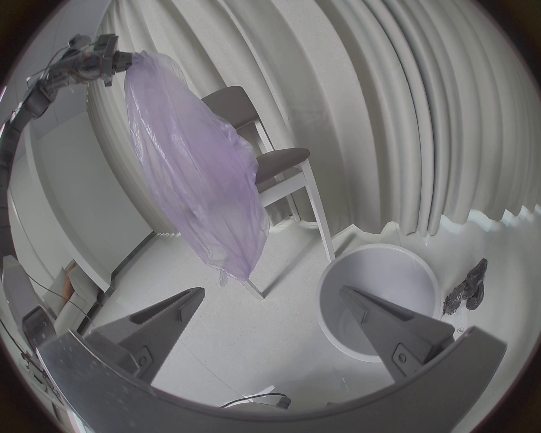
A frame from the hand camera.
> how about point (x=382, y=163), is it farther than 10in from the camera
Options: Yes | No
Yes
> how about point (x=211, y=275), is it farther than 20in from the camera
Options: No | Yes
Yes
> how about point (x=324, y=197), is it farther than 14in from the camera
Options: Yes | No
Yes
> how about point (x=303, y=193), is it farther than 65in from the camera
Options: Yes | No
No
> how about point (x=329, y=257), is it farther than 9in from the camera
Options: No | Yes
Yes
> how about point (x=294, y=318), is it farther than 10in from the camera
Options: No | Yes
Yes
